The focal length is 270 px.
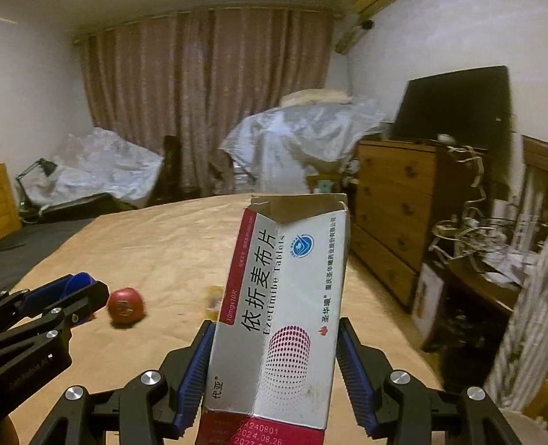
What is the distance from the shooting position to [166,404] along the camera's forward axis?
63 mm

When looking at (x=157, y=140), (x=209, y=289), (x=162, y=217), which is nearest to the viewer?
(x=209, y=289)

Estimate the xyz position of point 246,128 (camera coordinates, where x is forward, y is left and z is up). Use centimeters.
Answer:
(231.2, 24.6, 84.4)

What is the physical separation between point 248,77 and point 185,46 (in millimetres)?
727

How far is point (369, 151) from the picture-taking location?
1.578m

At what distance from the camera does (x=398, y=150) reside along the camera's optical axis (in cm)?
125.3

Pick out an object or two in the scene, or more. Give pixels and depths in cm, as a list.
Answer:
- empty tablet box (281, 326): 11.3 cm

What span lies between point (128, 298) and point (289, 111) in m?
2.046

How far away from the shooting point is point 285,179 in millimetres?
2021

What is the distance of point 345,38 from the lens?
2297 mm

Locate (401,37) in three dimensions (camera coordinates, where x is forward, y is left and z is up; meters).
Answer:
(1.555, -0.953, 1.451)

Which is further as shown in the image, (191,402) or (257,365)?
(257,365)

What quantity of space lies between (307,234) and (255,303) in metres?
0.042

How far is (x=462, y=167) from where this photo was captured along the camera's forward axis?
0.939 metres

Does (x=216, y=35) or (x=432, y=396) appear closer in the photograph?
(x=432, y=396)

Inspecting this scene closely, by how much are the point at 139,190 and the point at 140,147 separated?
0.712 meters

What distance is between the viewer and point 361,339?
0.380 m

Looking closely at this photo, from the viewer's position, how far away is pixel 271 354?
0.350ft
